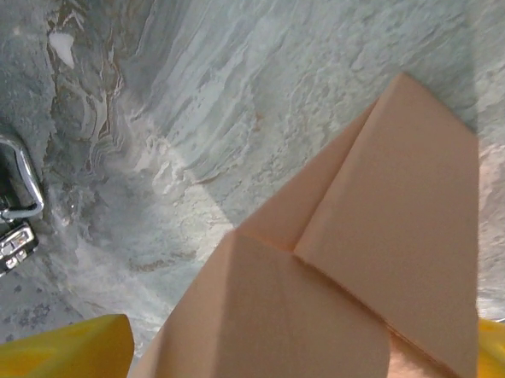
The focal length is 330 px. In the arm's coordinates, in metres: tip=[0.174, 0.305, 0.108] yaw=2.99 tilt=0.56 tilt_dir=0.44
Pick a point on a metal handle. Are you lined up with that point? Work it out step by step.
Metal handle: pixel (8, 138)
Going straight down, the gripper lands at: (367, 157)
Gap right in the picture: about -0.278 m
Gap up in the picture: about -0.050 m (as if seen from straight overhead; perspective puts the point's pixel above the landing spot)
Picture right, in the arm's axes = (cos(yaw), sin(yaw)) = (cos(2.99), sin(2.99)) = (-0.989, 0.151)
Picture up, in the arm's axes = (-sin(yaw), cos(yaw)) = (-0.151, -0.989)
Move = gap right * picture right + gap up * picture up = -0.278 * (-0.989, 0.151) + (-0.050) * (-0.151, -0.989) = (0.282, 0.007) m
Goal = tip + move = (0.174, 0.305) + (0.282, 0.007) = (0.456, 0.312) m
Length of the move = sqrt(0.282^2 + 0.007^2) = 0.282 m
Lined up (within 0.02 m)? 0.282 >= 0.02, so no
